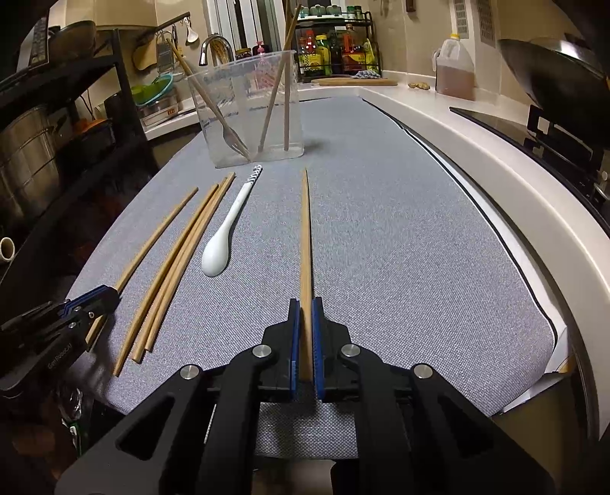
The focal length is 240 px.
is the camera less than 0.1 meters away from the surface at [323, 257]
nope
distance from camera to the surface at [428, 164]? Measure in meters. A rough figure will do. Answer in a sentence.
From where the picture was taken, the surface at [428, 164] is about 0.25 meters away.
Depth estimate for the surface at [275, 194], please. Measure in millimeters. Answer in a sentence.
In camera coordinates, the surface at [275, 194] has a depth of 242 millimeters.
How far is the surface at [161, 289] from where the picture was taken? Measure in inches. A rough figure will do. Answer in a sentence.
Seen from the camera, the surface at [161, 289] lies at a depth of 6 inches.
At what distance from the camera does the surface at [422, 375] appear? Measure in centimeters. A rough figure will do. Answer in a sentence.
Along the camera's viewing axis, the surface at [422, 375] is 6 centimeters out.
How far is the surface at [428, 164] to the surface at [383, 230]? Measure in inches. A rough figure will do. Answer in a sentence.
Measured in 3D, the distance from the surface at [428, 164] to the surface at [383, 230] is 6 inches.
